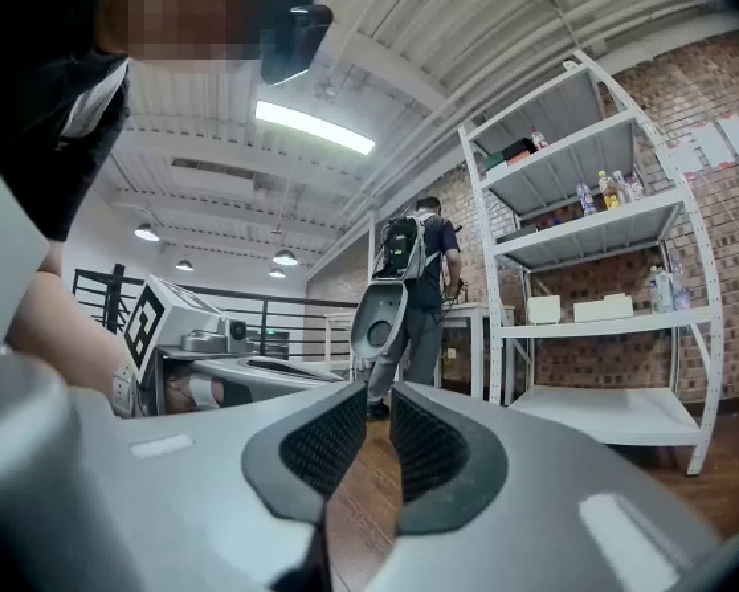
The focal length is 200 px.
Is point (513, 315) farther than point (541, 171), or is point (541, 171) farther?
point (513, 315)

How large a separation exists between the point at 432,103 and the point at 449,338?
200.6cm

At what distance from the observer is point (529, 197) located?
2.993ft

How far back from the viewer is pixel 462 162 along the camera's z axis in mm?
1596

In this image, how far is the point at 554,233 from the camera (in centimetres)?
57.9

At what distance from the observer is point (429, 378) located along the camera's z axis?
1.033 m

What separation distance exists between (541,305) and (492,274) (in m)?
0.258

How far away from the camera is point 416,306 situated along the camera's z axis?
3.556ft

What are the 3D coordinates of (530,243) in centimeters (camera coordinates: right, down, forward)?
(66.8, -21.7, 66.9)

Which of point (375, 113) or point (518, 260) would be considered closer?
point (518, 260)

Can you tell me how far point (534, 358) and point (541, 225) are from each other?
0.878m

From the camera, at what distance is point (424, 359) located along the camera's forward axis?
1.031 metres

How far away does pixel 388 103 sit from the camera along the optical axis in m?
1.360

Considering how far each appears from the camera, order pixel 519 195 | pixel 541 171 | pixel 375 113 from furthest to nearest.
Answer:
pixel 375 113 → pixel 519 195 → pixel 541 171

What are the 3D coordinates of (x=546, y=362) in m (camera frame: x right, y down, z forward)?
(1.098, 0.432, 0.962)

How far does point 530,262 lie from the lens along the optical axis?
98.6 centimetres

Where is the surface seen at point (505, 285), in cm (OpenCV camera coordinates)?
(98.1, -7.0, 126.4)

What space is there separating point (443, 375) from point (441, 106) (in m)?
2.318

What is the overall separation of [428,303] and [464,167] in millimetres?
1510

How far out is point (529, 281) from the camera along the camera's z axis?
1094 millimetres

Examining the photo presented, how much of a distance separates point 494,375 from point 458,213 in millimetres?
1449

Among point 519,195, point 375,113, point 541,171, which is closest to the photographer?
point 541,171

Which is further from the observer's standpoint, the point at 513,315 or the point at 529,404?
the point at 513,315
